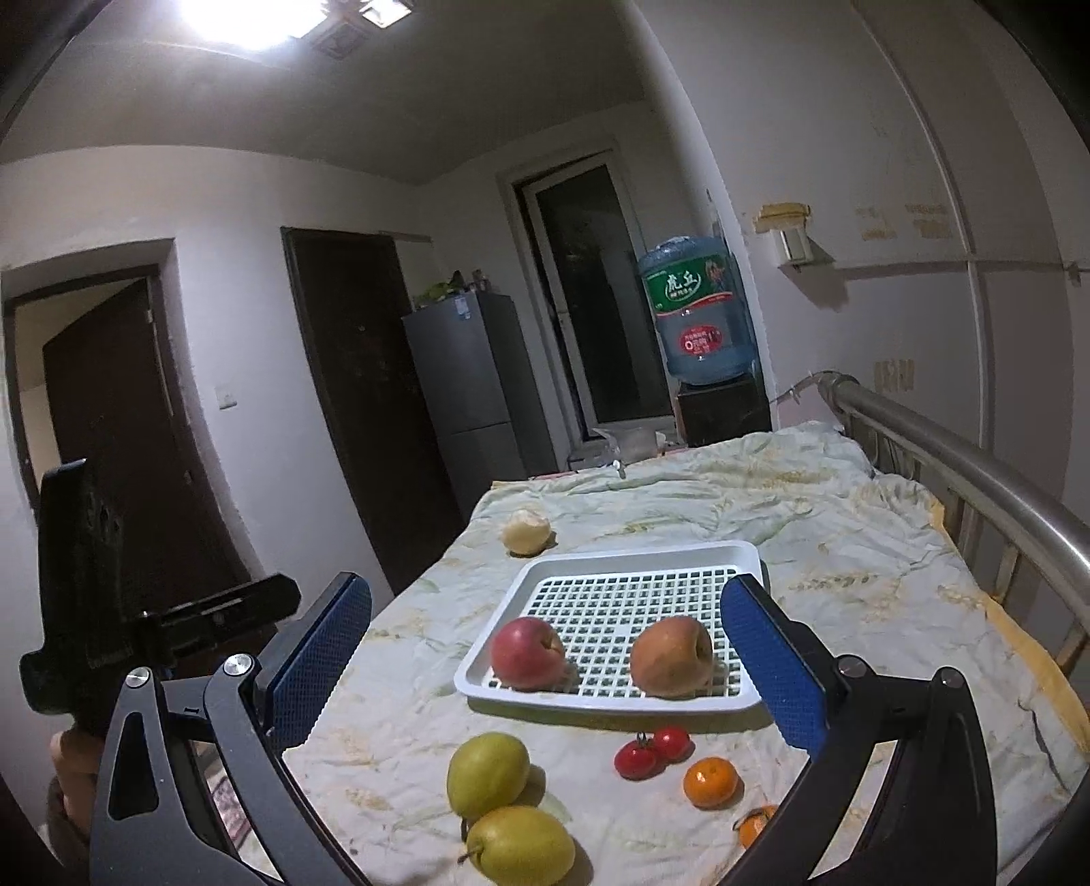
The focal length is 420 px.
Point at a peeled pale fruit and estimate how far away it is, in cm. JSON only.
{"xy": [525, 530], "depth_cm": 67.7}
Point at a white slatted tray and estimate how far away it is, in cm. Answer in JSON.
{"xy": [743, 559], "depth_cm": 46.3}
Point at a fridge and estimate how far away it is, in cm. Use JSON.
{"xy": [477, 382], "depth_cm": 224.4}
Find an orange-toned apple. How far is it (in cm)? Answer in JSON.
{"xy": [672, 656], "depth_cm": 30.0}
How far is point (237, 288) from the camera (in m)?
1.308
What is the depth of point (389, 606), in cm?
60.6
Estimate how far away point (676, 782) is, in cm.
24.1
